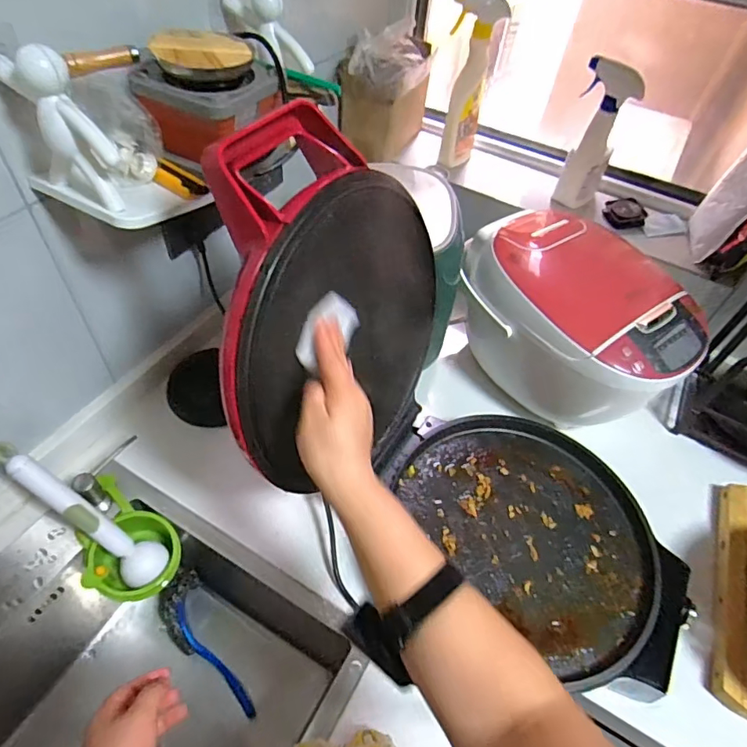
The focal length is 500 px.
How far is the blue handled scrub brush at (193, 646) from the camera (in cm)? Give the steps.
Opposite edges: (182, 569), (248, 718)
True span across the line of sight ≈ 23.8 cm
Apparent span = √((248 - 182)² + (718 - 569)²) = 163 px
Depth = focal length · true span / apparent span = 500 · 23.8 / 163 = 73.0 cm
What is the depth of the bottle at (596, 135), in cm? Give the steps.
Opposite edges: (617, 60), (575, 209)
True span across the line of sight ≈ 25.9 cm
Apparent span = √((617 - 575)² + (209 - 60)²) = 155 px
Depth = focal length · true span / apparent span = 500 · 25.9 / 155 = 83.5 cm
